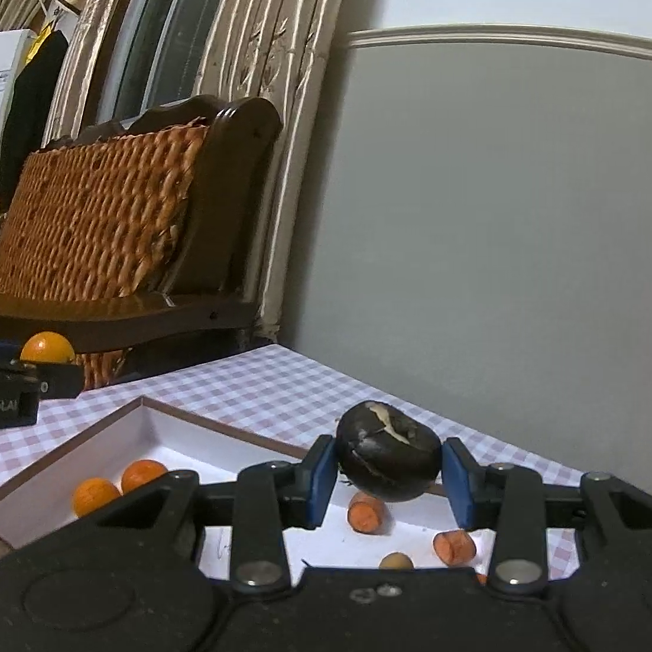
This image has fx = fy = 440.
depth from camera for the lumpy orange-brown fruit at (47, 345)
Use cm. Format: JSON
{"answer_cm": 19}

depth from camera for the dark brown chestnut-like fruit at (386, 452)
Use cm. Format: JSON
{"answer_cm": 13}

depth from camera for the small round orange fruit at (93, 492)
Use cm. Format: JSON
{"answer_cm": 24}

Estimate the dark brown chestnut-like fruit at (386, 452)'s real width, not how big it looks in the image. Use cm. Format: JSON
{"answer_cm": 4}

